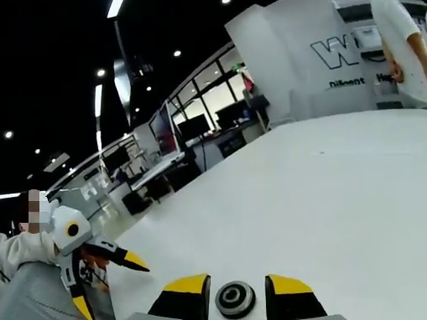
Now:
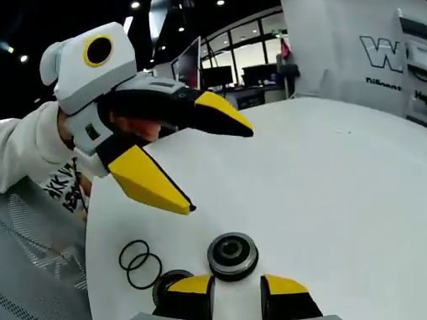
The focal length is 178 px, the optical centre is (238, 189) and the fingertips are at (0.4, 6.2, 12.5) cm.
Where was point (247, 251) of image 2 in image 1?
[244, 294]
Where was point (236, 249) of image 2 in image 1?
[236, 294]
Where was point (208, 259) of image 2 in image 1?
[216, 306]
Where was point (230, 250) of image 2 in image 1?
[231, 296]
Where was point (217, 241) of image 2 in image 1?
[221, 291]
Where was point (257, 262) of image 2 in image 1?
[255, 300]
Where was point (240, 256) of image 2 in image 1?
[239, 299]
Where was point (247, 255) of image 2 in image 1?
[245, 297]
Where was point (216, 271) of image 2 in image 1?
[224, 314]
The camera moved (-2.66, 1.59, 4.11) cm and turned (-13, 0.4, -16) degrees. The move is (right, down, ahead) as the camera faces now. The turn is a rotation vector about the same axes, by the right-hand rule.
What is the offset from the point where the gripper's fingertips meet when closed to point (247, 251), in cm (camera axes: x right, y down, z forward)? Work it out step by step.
In image 1: (244, 294)
Lens distortion: too large to triangulate
Estimated depth: about 13.6 cm
Right of the camera: about 0.8 cm
Down from the camera: about 5.0 cm
Offset = (right, down, depth) - fingertips = (0.8, 5.0, 13.6) - (0.4, 6.2, 12.5) = (0.4, -1.2, 1.1) cm
Between the fingers? maybe
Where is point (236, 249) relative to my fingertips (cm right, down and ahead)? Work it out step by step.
In image 1: (236, 294)
Lens distortion: too large to triangulate
Estimated depth: about 14.0 cm
Right of the camera: about -0.1 cm
Down from the camera: about 4.9 cm
Offset = (right, down, depth) - fingertips = (-0.1, 4.9, 14.0) - (0.4, 6.2, 12.5) = (-0.5, -1.3, 1.5) cm
Between the fingers? maybe
